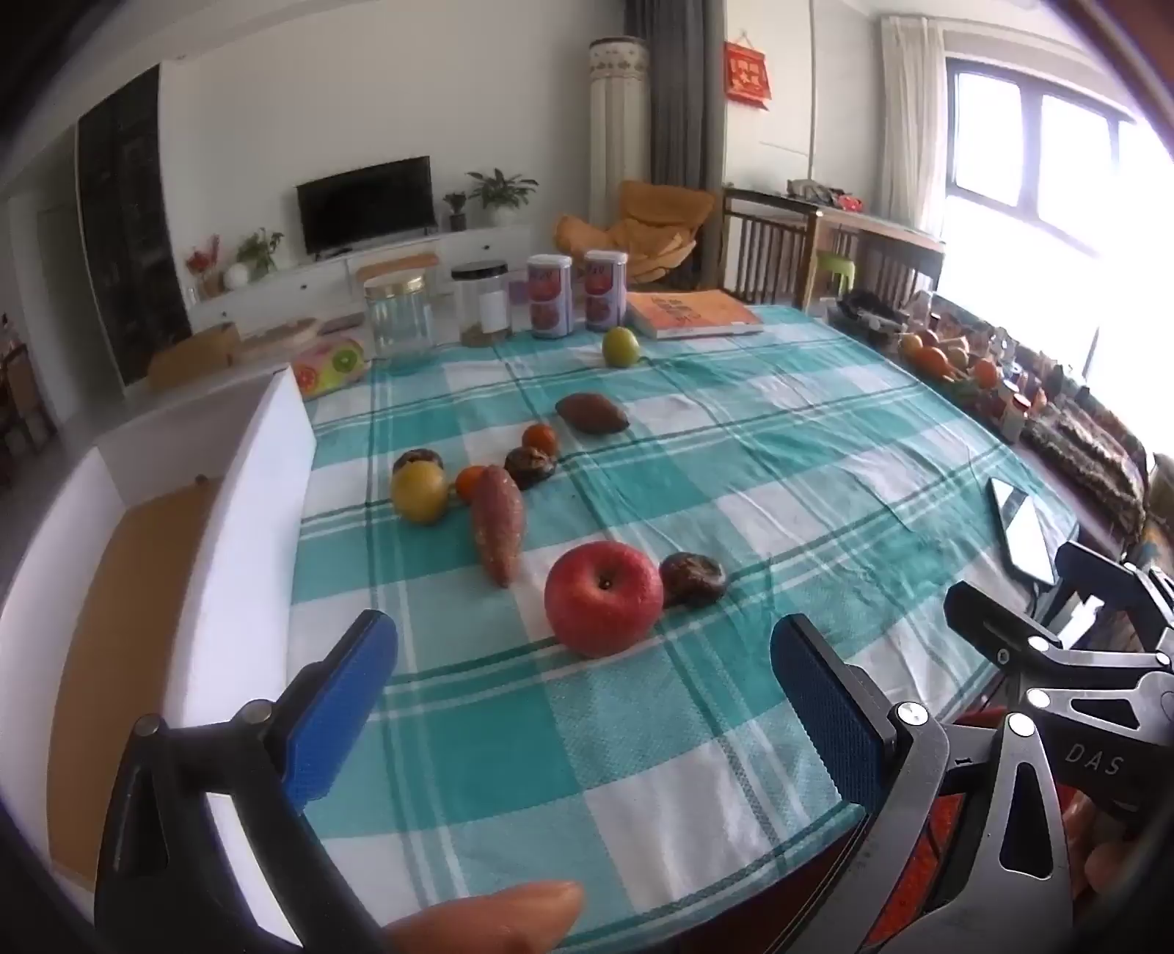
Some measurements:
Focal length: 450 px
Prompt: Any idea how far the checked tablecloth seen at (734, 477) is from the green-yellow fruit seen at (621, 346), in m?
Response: 0.244 m

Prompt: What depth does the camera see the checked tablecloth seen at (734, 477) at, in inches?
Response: 15.6 in

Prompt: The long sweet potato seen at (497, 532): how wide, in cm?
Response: 3.7 cm

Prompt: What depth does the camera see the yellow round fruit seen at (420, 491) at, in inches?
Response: 12.9 in

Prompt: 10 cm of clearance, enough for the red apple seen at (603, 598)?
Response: Yes

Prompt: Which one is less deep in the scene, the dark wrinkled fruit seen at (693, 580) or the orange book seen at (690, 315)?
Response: The dark wrinkled fruit

